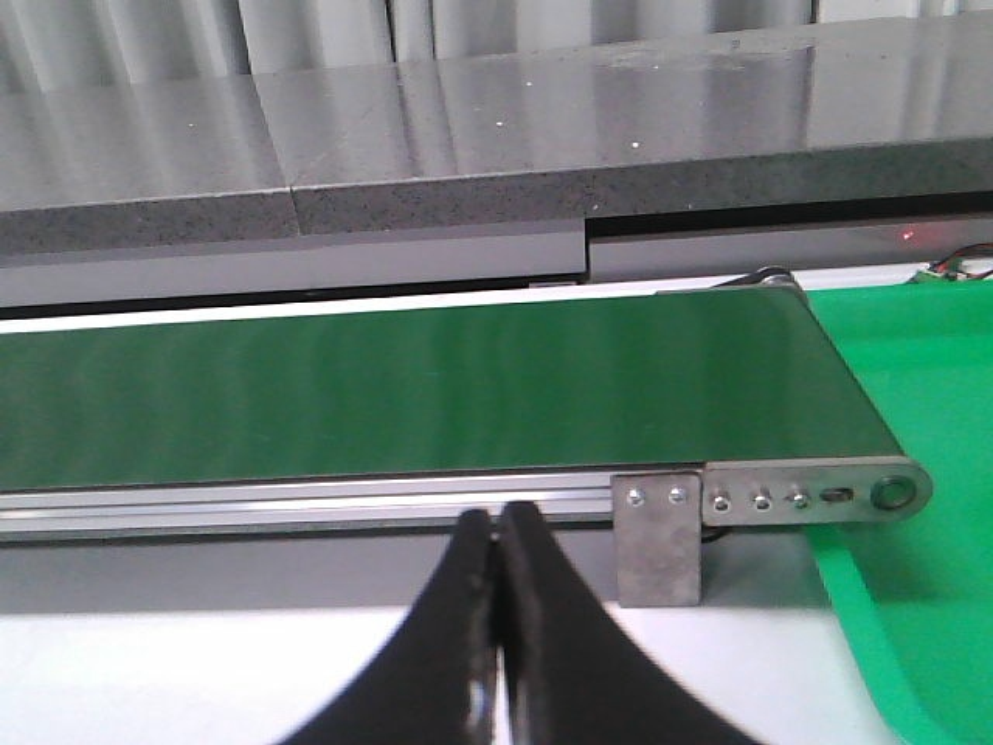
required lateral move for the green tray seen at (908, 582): right
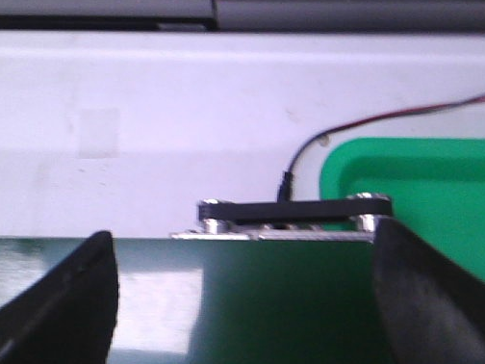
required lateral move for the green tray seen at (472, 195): right
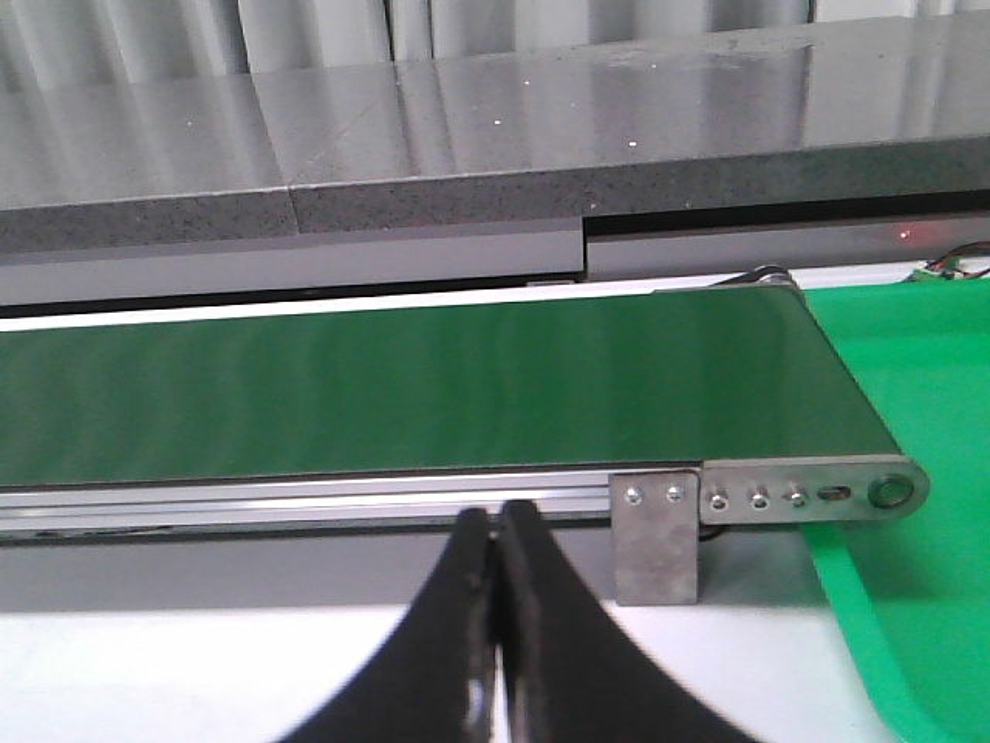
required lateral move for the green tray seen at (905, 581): right
